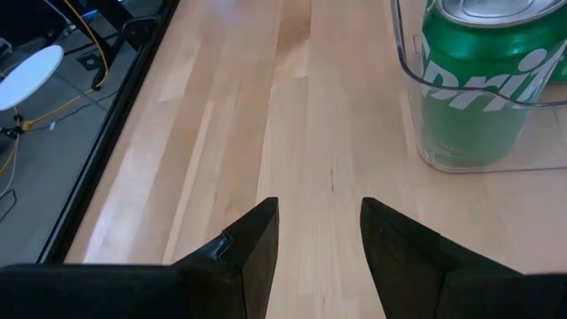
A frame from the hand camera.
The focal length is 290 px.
Query: how far away is the spot at x=283, y=149 from the camera in this shot
Result: 29.5cm
Query: how far away is the spot at x=147, y=230 from the camera in this shot
Result: 30.8cm
Query: how far away is the spot at x=71, y=234 from the camera in this shot
Result: 34.1cm
